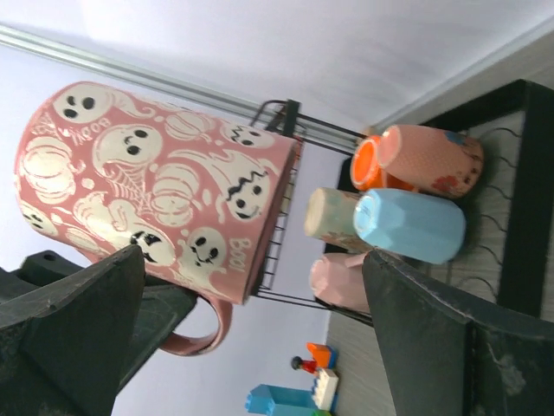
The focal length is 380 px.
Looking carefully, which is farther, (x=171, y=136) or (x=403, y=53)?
(x=403, y=53)

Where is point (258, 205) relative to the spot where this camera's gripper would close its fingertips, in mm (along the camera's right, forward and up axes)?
(2, 4, 21)

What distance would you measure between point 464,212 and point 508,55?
218 millimetres

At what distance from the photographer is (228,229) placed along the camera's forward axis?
15.2cm

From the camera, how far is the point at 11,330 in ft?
0.222

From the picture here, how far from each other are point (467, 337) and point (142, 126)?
0.470 feet

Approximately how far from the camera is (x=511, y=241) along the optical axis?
34.6cm

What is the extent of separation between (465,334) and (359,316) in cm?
51.6

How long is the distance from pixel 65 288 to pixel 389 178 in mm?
458

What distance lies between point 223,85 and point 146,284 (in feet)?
2.181

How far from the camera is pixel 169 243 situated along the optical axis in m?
0.156

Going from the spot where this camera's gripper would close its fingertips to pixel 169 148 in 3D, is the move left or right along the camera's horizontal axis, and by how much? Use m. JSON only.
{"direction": "left", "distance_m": 0.036}

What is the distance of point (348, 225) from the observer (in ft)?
1.711

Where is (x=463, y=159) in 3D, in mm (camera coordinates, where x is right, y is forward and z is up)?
(217, 445, 56)

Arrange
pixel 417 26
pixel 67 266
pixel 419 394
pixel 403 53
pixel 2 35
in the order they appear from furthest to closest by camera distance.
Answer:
1. pixel 2 35
2. pixel 403 53
3. pixel 417 26
4. pixel 67 266
5. pixel 419 394

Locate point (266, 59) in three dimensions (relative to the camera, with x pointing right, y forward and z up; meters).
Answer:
(-0.020, 0.667, 0.264)

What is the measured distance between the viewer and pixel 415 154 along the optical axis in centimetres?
43.8

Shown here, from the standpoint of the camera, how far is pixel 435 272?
49.3 centimetres

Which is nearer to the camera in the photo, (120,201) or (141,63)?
(120,201)

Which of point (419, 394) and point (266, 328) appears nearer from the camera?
point (419, 394)

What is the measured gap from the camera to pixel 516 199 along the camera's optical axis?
351 mm

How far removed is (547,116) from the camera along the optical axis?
368 millimetres

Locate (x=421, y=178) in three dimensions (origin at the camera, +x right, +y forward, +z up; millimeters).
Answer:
(173, 455, 36)

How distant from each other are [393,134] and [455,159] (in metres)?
0.077

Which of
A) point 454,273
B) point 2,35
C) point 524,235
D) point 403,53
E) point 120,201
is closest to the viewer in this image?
point 120,201

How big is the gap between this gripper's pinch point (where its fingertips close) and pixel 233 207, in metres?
0.022

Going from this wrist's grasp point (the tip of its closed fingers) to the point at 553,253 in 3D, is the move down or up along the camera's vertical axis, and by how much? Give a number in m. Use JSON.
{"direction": "down", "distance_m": 0.024}
